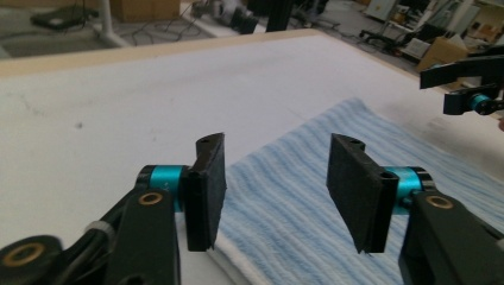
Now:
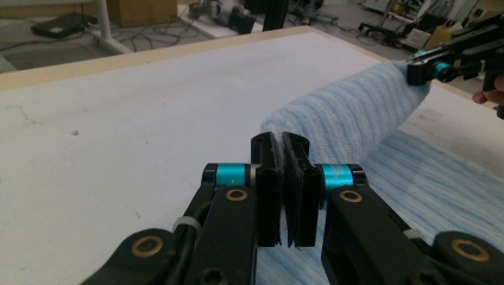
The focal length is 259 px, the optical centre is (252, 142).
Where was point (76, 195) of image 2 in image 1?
[80, 191]
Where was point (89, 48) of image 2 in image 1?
[89, 41]
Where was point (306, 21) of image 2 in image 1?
[307, 26]
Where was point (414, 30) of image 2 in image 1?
[413, 39]
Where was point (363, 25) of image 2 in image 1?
[363, 32]
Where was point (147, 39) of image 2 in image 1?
[149, 36]
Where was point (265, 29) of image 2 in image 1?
[269, 30]
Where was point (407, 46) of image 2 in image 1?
[406, 55]
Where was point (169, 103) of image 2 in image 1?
[177, 99]
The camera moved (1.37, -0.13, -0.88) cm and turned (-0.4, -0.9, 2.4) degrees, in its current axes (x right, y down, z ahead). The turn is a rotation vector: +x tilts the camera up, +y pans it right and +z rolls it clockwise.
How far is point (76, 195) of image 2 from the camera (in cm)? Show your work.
Same point in image 1: (80, 191)
Lens distortion: small
Corrected for the turn = (80, 191) rotated by (0.4, 0.9, -2.4) degrees = (88, 196)
Disparity in x = 88 - 76 = 12 px
Pixels from centre = 88 - 252 = -164 px
Depth = (focal length * move right - pixels from centre * move ahead) / disparity = (259 * 1.37 - (-164) * (-0.88)) / 12 = (354.83 - 144.32) / 12 = 210.51 / 12 = 17.5 cm
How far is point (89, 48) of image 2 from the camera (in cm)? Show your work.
Same point in image 1: (89, 41)
Lens distortion: small
Corrected for the turn = (89, 41) rotated by (0.4, 0.9, -2.4) degrees = (90, 47)
Disparity in x = 90 - 89 = 1 px, too small to triangulate
Depth by eye ≈ 167.6 cm
